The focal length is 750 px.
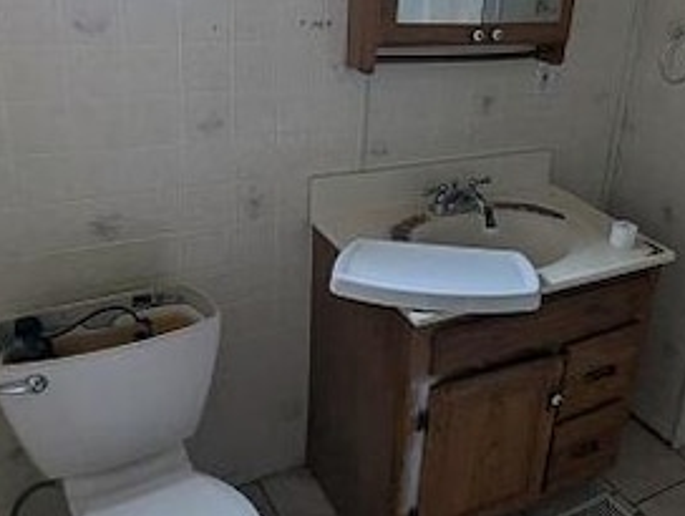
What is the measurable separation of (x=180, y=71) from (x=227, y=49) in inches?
4.4

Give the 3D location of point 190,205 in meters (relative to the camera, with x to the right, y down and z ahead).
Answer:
(-0.33, -0.13, 1.78)

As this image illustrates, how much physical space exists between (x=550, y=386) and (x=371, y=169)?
0.70 metres

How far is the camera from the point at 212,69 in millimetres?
1667

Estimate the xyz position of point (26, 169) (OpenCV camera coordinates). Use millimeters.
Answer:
(-609, -185, 1617)

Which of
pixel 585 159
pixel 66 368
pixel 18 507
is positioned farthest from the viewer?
pixel 585 159

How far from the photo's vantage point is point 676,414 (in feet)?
7.38

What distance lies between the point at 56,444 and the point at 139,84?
0.72 m

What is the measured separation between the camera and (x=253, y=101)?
173 cm

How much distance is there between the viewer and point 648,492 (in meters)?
2.13

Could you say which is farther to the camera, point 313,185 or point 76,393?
point 313,185

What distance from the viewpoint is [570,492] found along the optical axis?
213cm

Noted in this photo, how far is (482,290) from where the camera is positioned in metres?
1.51

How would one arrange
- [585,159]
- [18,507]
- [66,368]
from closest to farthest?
[66,368] → [18,507] → [585,159]

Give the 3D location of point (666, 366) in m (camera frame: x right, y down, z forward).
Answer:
(1.03, 0.34, 2.24)

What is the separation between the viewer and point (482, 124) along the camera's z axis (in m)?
2.00

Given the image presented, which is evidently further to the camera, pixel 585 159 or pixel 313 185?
pixel 585 159

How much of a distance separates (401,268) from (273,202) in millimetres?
420

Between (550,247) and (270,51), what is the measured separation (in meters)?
0.84

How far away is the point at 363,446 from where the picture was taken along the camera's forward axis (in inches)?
72.6

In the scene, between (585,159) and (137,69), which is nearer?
(137,69)

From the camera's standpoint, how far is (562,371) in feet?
5.79

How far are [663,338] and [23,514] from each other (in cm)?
178
